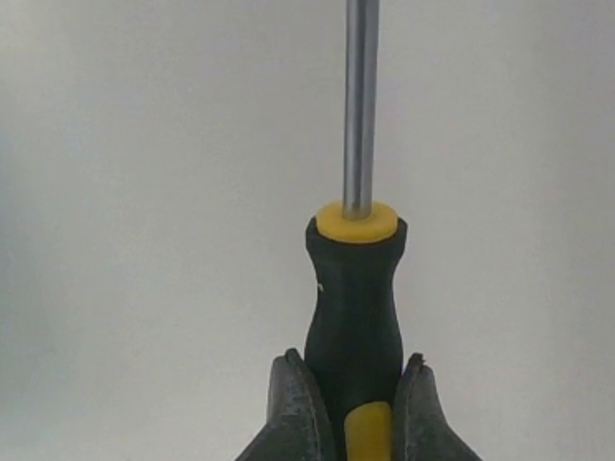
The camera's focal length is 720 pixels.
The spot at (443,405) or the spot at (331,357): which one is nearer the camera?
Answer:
the spot at (331,357)
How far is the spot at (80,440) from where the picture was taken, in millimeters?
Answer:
approx. 357 mm
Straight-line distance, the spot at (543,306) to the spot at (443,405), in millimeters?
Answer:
approx. 65 mm
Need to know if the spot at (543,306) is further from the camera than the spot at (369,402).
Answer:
yep
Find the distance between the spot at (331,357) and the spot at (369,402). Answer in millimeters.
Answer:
approx. 10 mm
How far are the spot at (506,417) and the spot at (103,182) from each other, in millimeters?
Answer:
approx. 208 mm
